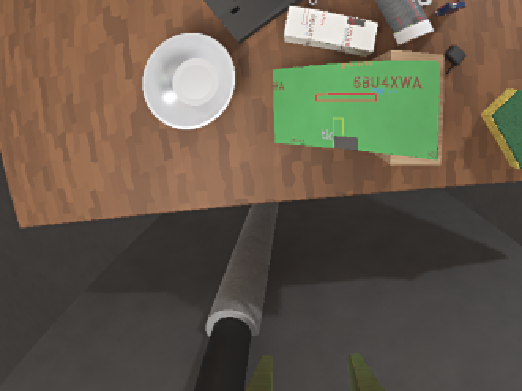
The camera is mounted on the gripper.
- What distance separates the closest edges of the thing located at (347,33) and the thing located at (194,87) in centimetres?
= 7
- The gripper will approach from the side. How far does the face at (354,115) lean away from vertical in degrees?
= 51
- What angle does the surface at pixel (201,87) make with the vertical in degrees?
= 90
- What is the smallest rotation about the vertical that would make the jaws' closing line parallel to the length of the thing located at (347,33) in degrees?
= 9
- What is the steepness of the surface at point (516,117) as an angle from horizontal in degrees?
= 0
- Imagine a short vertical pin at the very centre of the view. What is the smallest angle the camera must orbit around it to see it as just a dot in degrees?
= 17
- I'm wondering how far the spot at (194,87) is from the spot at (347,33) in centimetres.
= 21
